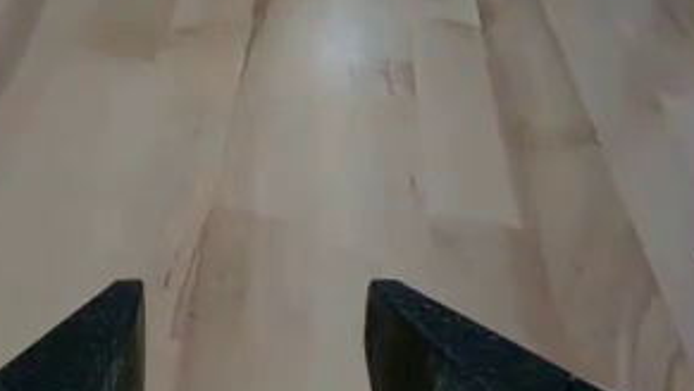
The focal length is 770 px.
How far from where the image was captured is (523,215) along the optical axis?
362 millimetres

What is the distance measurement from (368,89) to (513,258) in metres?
0.13

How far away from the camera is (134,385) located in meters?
0.09

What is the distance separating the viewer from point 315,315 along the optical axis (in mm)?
288

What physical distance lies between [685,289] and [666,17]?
278mm

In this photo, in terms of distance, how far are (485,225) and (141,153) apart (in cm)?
15.3

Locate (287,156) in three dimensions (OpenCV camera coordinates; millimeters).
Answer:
(-29, -18, 358)

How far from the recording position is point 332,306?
0.29m

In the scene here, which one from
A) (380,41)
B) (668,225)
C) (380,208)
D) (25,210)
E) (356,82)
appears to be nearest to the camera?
(25,210)

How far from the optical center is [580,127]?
430 mm

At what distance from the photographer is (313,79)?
413 millimetres

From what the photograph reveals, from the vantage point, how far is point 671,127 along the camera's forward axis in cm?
44.9

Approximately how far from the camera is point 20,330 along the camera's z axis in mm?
251

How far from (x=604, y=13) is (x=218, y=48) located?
27.7cm

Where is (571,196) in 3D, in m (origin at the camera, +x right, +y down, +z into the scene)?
(0.100, 0.000, 0.381)

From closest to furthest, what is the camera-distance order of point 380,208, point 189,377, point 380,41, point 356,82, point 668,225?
point 189,377 < point 380,208 < point 668,225 < point 356,82 < point 380,41

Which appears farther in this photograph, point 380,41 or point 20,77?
point 380,41

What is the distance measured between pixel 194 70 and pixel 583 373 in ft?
0.76

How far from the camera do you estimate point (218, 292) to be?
0.29 m

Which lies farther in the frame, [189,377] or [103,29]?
[103,29]

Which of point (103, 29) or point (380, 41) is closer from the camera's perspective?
point (103, 29)

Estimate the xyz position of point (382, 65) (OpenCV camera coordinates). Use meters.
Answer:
(0.018, -0.072, 0.438)

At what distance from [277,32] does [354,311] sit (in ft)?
0.68
